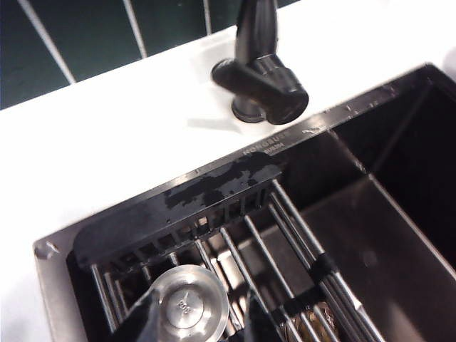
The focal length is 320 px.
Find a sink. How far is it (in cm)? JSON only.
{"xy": [271, 146], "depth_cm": 35.5}
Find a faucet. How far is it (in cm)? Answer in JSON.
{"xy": [260, 79], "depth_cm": 24.5}
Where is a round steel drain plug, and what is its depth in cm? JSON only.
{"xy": [187, 307], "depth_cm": 31.8}
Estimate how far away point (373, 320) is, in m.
0.46
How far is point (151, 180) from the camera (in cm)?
33.9
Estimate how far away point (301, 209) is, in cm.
52.5
